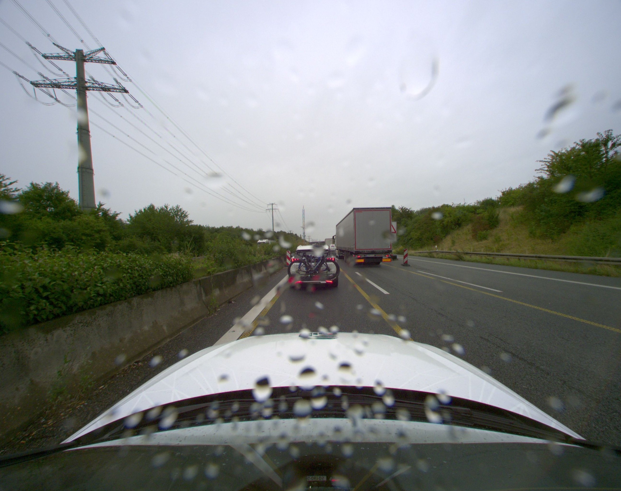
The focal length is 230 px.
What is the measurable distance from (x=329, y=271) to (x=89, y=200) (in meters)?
96.4

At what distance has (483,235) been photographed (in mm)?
25372

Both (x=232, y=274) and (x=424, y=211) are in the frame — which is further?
(x=424, y=211)

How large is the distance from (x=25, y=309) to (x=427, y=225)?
4256cm

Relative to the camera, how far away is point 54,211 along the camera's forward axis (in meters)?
31.7

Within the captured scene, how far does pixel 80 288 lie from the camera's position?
2697mm

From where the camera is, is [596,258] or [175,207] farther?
[175,207]

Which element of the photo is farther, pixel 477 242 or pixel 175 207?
pixel 175 207

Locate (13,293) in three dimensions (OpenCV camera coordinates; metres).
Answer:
(-2.75, 0.44, 2.12)

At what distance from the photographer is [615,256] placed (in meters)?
11.5

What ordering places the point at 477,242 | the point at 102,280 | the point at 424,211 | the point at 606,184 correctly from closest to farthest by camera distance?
the point at 102,280, the point at 606,184, the point at 477,242, the point at 424,211

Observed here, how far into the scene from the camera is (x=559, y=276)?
992cm

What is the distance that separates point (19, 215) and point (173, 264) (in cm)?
3271

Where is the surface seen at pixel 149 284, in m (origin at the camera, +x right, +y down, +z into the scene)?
(-2.62, 0.64, 3.68)

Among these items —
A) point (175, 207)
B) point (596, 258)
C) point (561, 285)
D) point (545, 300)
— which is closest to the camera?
point (545, 300)

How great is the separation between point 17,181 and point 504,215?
5473 cm

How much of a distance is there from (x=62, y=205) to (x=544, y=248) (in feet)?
165

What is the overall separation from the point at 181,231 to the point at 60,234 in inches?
695

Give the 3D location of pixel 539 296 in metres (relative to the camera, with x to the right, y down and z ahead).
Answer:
(6.17, 1.43, 6.38)

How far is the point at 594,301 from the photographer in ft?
18.9

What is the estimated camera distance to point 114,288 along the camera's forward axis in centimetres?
305

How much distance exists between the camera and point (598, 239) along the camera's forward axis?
12548mm

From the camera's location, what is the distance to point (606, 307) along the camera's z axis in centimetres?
527
